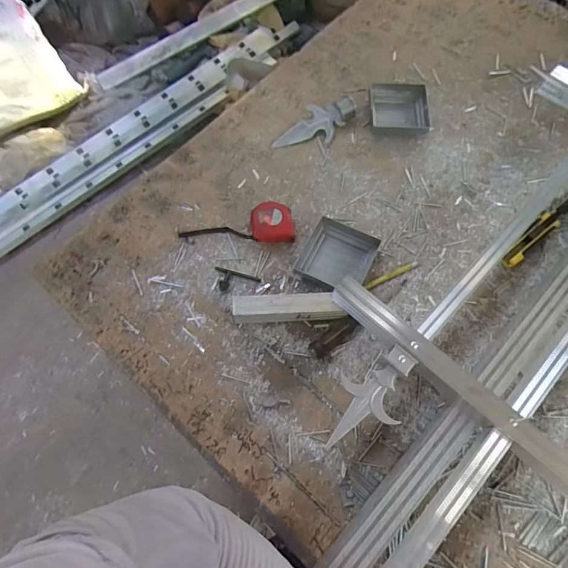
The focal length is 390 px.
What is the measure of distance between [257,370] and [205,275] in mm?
164

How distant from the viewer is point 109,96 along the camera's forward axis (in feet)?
4.401

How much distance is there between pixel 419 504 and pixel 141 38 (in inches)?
67.19

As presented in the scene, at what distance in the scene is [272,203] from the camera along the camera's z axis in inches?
24.69

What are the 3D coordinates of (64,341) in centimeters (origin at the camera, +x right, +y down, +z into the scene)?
(-64.8, 16.9, 116.5)

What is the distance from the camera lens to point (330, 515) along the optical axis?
19.41 inches

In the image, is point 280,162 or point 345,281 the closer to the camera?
point 345,281

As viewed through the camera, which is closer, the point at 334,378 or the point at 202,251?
the point at 334,378

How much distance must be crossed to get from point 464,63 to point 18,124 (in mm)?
1203

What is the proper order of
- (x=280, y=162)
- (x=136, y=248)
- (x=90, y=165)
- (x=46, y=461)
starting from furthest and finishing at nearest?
(x=90, y=165)
(x=46, y=461)
(x=280, y=162)
(x=136, y=248)

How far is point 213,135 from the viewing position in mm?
693

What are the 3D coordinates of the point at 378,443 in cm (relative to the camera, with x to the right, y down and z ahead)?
(12.6, 21.3, 52.6)

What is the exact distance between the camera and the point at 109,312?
57.0cm

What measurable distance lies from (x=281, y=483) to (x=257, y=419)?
8.4 cm

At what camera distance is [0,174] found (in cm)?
109.0

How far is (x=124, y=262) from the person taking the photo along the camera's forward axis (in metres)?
0.602

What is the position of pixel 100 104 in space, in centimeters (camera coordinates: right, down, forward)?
(-61.8, -60.6, 132.8)

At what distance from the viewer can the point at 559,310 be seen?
544mm

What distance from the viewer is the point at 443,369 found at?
48.0 centimetres

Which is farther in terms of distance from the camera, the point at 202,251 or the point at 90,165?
the point at 90,165

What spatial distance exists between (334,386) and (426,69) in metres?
0.617

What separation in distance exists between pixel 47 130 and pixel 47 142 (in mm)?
48

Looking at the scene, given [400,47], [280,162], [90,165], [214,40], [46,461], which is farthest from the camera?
[214,40]
